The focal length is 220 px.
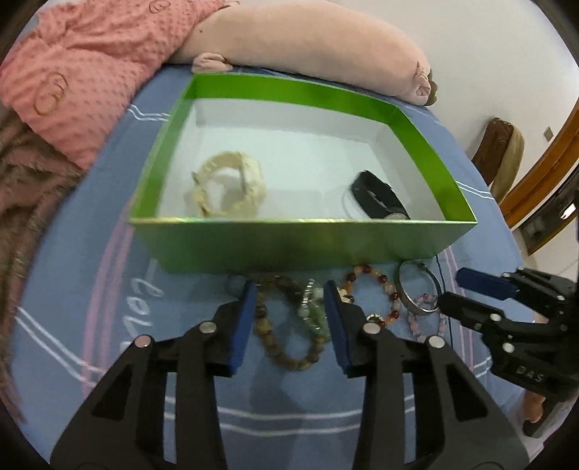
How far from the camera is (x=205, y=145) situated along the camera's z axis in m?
0.23

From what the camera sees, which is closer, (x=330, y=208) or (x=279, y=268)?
(x=279, y=268)

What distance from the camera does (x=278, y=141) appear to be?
0.26 meters

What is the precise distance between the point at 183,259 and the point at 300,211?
115 millimetres

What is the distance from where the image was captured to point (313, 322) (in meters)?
0.14

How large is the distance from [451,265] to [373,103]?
0.24 meters

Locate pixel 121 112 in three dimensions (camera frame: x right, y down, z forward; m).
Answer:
(-0.237, -0.167, 0.214)

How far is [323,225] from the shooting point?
12.0 cm

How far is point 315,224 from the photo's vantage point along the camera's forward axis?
117 millimetres

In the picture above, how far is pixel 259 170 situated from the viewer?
0.17 m

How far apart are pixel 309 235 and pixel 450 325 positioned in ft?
0.64

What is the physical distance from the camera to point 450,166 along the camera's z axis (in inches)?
14.33

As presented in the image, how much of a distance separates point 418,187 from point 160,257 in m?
0.28

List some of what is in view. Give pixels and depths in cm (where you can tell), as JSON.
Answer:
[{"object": "silver bangle", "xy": [420, 289]}, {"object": "blue striped bed sheet", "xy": [72, 289]}, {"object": "cream watch", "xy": [230, 190], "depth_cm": 20.4}, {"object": "brown bead bracelet", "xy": [286, 347]}, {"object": "pale green bead bracelet", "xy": [313, 318]}, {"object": "pink bead bracelet", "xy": [427, 318]}]

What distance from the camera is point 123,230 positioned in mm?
158

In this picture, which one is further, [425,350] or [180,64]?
[180,64]

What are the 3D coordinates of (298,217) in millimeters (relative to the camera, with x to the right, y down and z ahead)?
(8, -12, 204)

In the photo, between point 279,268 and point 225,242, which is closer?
point 225,242
